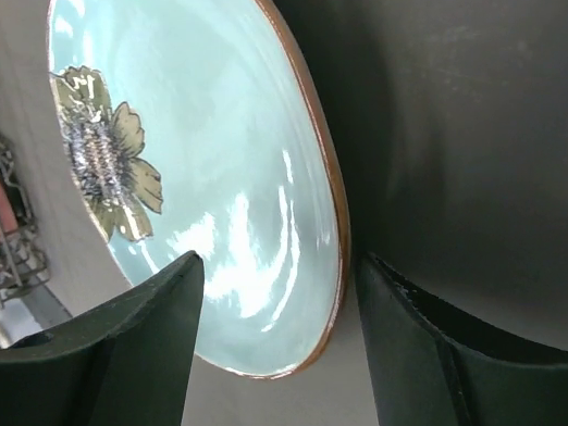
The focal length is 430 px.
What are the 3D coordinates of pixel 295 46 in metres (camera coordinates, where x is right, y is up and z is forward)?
(0.003, 0.043, 0.109)

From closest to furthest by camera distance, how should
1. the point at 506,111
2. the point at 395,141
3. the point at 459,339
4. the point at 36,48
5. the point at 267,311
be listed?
1. the point at 459,339
2. the point at 506,111
3. the point at 395,141
4. the point at 267,311
5. the point at 36,48

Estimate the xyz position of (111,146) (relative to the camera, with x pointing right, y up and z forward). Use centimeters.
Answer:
(-9.3, 3.6, 22.9)

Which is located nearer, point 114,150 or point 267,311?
point 267,311

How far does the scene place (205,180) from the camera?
18.7 cm

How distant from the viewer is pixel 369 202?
0.138 metres

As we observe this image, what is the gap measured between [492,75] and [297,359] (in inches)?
4.58

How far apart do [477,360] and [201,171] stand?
0.483ft

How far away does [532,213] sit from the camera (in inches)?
4.07

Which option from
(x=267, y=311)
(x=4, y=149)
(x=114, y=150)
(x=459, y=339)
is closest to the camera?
(x=459, y=339)

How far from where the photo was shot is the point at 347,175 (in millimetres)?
140

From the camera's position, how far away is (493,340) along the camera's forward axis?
7.6cm

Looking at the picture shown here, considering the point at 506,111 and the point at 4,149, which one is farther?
the point at 4,149

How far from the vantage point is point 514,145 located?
3.95 inches

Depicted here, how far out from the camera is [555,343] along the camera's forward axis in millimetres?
112

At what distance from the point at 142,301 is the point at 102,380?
30mm

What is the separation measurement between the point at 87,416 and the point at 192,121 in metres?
0.133

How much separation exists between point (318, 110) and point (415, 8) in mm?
35

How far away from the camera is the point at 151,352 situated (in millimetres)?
93

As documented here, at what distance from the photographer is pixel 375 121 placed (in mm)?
124

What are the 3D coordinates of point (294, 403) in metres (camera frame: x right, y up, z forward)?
(0.005, -0.097, 0.219)

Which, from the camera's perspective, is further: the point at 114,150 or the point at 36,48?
the point at 36,48

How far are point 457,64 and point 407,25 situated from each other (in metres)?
0.017
